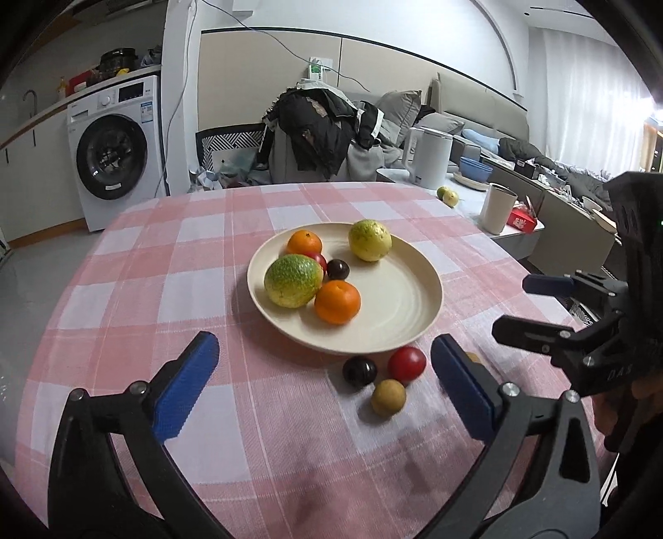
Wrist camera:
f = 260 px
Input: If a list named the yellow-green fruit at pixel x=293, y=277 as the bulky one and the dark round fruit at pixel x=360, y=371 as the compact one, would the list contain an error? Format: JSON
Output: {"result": "no"}
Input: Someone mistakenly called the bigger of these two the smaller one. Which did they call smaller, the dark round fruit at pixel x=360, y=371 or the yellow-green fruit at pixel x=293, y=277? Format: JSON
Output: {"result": "the yellow-green fruit"}
